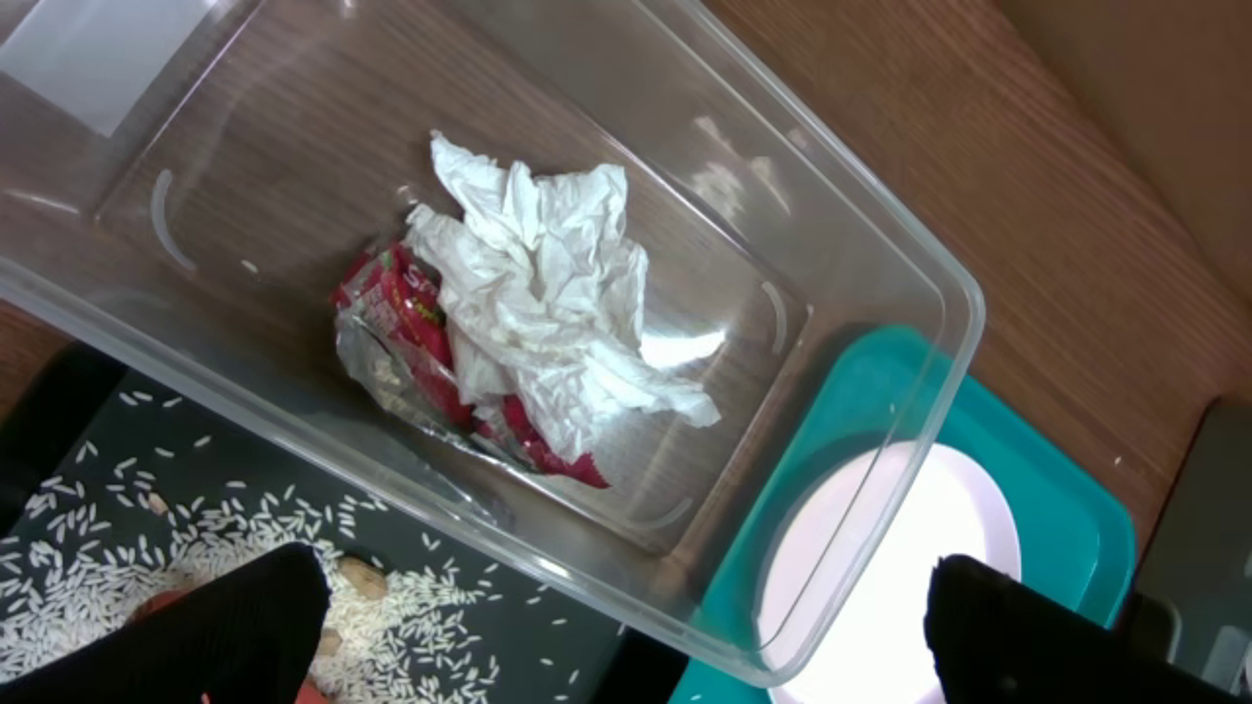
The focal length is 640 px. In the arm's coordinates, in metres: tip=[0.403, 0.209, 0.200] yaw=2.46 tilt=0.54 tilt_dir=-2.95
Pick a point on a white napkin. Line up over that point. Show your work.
White napkin: at (540, 266)
Going straight down, the gripper lands at: (467, 417)
Offset right in the image ≈ 0.029 m
Offset up in the image ≈ 0.062 m
Image right, in the arm's axes = (cos(yaw), sin(yaw)) = (cos(2.46), sin(2.46)) = (-0.777, 0.630)
Image up, in the arm's axes = (-sin(yaw), cos(yaw)) = (-0.630, -0.777)
Move = offset right × image right + offset up × image up = 0.029 × (-0.777, 0.630) + 0.062 × (-0.630, -0.777) = (-0.062, -0.030) m
Target = tip + move = (0.403, 0.209) + (-0.062, -0.030) = (0.341, 0.179) m
Distance to move = √((-0.062)² + (-0.030)²) = 0.069 m
Lined up to begin with (within 0.02 m)? 0.069 ≥ 0.02, so no
